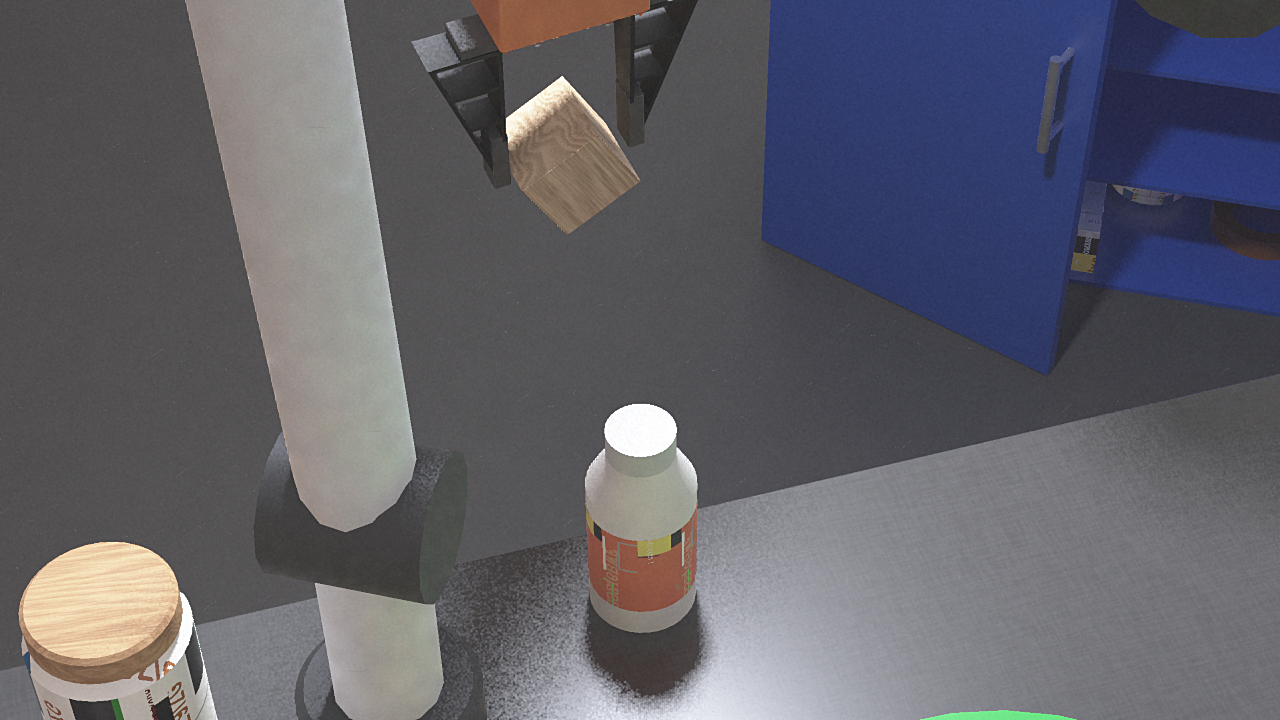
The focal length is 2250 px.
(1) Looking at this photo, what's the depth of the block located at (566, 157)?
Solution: ~1.06 metres.
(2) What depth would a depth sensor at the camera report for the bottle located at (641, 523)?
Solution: ~0.95 metres.
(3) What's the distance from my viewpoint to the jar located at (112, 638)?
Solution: ~0.83 metres.
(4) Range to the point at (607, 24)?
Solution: ~1.01 metres.
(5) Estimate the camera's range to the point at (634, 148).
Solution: ~2.52 metres.
